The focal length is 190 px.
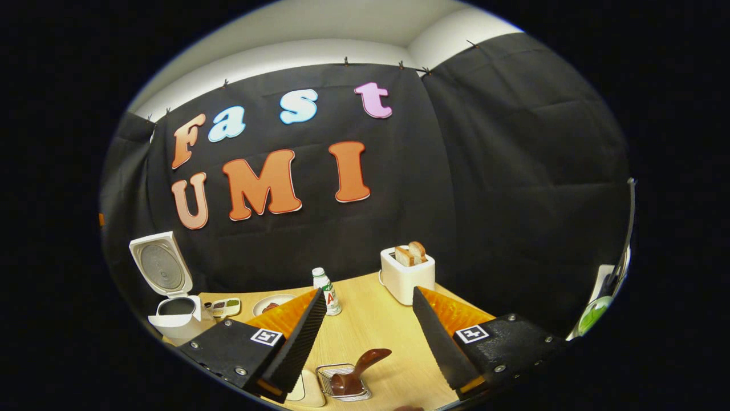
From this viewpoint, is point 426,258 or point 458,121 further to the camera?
point 458,121

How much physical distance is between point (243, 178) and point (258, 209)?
176 millimetres

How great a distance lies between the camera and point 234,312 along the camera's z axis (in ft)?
1.47

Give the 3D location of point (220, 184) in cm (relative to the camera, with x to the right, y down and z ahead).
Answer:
(-68.8, -13.2, 65.1)

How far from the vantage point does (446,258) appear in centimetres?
94.1

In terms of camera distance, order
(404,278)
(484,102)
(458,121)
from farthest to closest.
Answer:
1. (458,121)
2. (484,102)
3. (404,278)

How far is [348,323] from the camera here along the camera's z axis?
424 mm

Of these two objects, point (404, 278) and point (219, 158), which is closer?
point (404, 278)

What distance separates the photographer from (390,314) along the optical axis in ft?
1.45

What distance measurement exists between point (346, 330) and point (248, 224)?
641mm

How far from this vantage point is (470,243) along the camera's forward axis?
0.83 metres

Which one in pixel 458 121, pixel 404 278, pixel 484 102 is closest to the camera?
pixel 404 278

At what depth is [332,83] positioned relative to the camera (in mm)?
757

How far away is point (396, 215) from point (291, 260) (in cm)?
55.2

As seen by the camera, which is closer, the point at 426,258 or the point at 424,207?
the point at 426,258

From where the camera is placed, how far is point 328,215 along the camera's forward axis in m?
0.78

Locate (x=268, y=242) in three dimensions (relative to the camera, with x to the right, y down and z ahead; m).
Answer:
(-0.439, 0.170, 0.726)

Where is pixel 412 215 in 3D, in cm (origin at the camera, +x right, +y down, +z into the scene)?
(22.7, 3.5, 87.9)

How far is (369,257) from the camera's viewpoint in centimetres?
83.7

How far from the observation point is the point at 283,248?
2.437ft

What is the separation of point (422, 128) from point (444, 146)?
0.583 feet

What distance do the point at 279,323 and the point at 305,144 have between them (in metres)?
0.81

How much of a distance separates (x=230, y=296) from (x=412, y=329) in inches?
32.28
